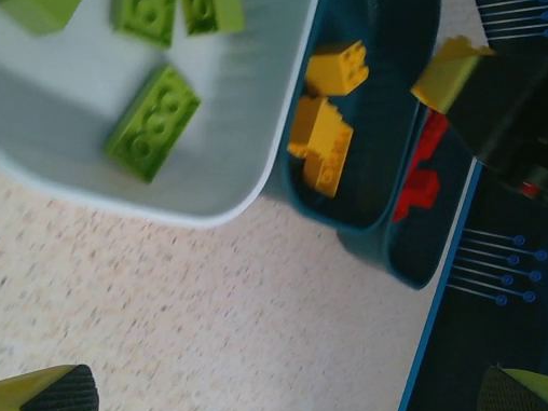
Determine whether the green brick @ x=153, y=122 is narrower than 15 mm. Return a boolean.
false

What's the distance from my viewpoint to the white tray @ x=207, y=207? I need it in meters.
The camera is 0.237 m from the white tray @ x=207, y=207.

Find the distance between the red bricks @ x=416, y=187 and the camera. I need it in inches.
I'd say 19.3 in.

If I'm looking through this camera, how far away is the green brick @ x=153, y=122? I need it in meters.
It's roughly 0.245 m from the lens.

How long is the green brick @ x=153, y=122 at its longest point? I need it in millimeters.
65 mm, roughly.

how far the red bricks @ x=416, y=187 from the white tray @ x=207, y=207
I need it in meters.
They're about 0.325 m apart.

